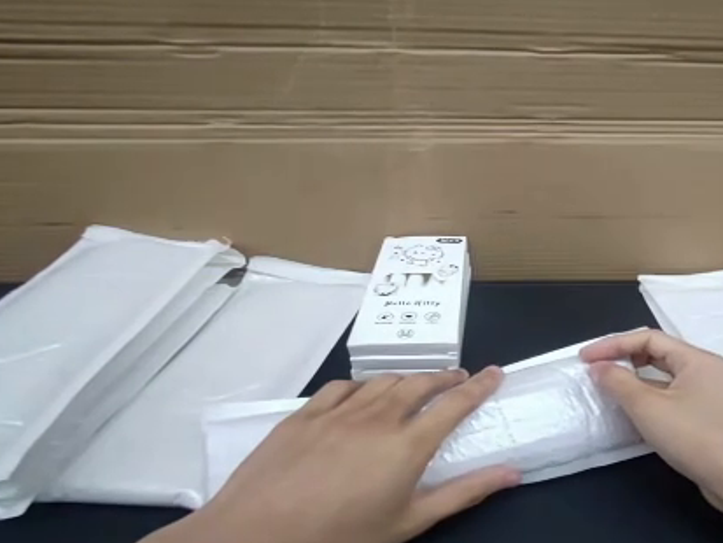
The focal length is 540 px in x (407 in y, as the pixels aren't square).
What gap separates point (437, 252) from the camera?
42.3 centimetres

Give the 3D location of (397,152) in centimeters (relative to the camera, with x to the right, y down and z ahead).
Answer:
(2.8, -11.4, 41.8)

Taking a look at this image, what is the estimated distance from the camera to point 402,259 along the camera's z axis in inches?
16.55

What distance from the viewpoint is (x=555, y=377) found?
0.279m

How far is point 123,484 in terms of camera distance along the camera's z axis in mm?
312

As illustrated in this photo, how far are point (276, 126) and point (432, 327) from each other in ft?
0.711

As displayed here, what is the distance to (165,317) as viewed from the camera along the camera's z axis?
402 millimetres

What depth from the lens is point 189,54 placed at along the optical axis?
39.7cm

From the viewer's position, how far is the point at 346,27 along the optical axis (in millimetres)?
370

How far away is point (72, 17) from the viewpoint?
389 millimetres

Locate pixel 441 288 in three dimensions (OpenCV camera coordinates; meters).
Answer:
(0.056, 0.016, 0.382)

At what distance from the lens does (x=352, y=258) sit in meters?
0.479

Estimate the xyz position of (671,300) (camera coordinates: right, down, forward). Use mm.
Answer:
(235, 28, 369)
